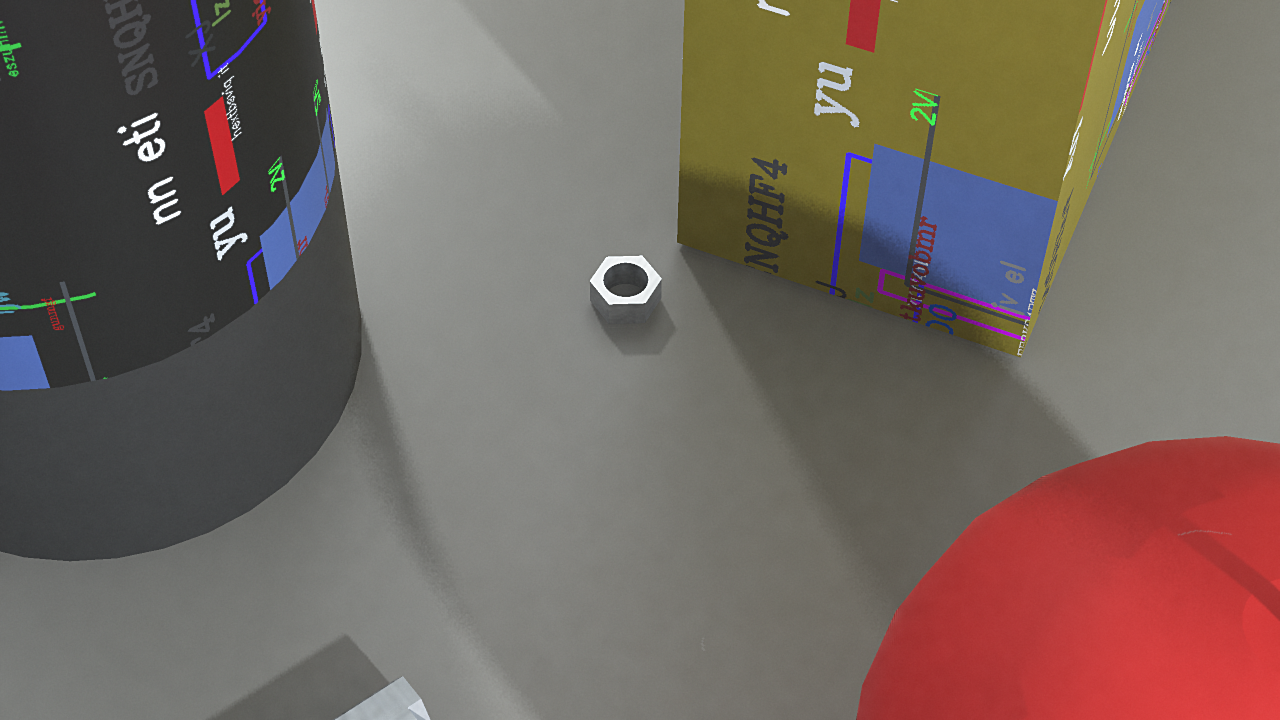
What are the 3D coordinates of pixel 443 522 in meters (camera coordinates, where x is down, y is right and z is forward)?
(0.023, -0.028, 0.308)

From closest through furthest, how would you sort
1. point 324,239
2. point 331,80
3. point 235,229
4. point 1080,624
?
point 1080,624 → point 235,229 → point 324,239 → point 331,80

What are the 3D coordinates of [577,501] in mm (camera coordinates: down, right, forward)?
(21, -9, 310)

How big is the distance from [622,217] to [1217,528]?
0.146m

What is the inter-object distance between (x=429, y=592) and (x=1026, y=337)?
9.8cm

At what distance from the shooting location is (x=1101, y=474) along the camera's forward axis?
232 mm

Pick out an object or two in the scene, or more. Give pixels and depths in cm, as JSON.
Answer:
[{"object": "nut", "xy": [625, 274], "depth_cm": 33.4}]

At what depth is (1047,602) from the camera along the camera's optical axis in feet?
0.714

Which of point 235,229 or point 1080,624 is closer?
point 1080,624

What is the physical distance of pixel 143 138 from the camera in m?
0.246

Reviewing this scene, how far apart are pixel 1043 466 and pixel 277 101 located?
0.125 metres

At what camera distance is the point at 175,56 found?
0.793 feet

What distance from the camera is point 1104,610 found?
21.4cm

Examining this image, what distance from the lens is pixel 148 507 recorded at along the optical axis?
0.296 metres

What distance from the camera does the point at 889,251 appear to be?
12.62 inches

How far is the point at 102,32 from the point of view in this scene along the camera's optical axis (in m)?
0.232

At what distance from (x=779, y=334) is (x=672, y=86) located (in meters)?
0.056

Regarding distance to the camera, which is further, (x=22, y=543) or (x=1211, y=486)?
(x=22, y=543)
